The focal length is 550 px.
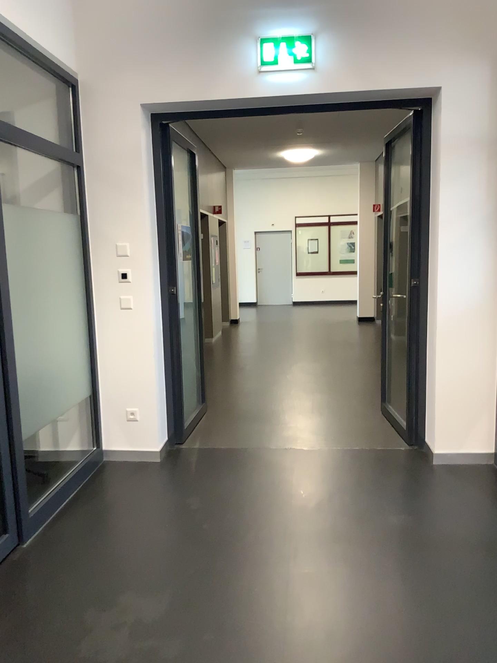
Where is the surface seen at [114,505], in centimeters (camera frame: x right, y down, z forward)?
(-80, 104, 326)

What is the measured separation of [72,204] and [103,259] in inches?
16.4

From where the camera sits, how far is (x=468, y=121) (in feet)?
11.3

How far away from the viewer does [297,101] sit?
3.55 metres

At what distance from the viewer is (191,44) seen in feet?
11.6

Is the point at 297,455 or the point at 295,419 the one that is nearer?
the point at 297,455

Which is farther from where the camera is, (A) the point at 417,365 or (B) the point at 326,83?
(A) the point at 417,365

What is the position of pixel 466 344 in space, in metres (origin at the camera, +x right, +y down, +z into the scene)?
(1.41, 0.10, 3.60)

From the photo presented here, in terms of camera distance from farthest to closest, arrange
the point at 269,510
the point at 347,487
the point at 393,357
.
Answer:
the point at 393,357 > the point at 347,487 > the point at 269,510

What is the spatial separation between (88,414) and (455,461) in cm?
259

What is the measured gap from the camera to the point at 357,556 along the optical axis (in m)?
2.66

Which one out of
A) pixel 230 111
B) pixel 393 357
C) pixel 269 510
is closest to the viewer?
pixel 269 510

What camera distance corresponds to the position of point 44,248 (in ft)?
12.3

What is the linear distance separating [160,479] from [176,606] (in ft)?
4.37

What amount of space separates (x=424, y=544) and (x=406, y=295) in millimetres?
1928

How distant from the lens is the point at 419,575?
2498 millimetres

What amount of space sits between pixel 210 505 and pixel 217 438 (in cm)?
114

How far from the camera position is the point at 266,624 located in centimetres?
220

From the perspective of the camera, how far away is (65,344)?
152 inches

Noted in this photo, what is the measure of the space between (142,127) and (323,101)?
3.91 ft

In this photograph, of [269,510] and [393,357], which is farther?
[393,357]

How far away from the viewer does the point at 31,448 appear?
3936 mm

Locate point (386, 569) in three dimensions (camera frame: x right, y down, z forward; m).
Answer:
(0.63, 1.10, 2.54)
